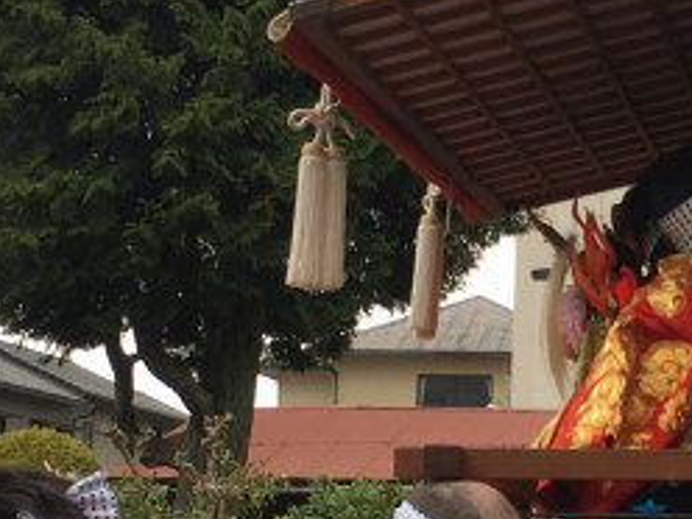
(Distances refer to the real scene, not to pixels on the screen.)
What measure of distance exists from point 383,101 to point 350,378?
36851mm

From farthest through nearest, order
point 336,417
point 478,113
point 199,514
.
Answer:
1. point 336,417
2. point 199,514
3. point 478,113

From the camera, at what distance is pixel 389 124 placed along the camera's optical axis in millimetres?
4812

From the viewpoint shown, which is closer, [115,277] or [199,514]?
[199,514]

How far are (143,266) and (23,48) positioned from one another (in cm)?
273

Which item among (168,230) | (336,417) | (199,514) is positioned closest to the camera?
(199,514)

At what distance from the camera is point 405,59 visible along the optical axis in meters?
4.51

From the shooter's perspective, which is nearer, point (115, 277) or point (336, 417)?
point (115, 277)

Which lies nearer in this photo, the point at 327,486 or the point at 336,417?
the point at 327,486

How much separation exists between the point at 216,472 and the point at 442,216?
26.4ft

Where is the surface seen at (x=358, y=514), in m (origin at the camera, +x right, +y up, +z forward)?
(0.09, -1.80, 13.49)

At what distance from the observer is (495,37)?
14.7 ft

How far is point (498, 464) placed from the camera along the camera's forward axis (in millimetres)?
3919

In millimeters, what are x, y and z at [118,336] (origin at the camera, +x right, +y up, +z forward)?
(-2634, -900, 22590)

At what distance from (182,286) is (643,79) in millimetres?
17004

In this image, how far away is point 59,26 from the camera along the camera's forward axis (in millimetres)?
21536

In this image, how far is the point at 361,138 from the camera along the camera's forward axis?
68.1ft

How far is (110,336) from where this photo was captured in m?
22.4

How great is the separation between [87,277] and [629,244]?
1742cm

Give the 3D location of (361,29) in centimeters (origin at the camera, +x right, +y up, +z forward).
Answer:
(4, 51, 431)

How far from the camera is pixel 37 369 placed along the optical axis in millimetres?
45077

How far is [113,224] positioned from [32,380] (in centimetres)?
2181

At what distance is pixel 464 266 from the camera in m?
22.4
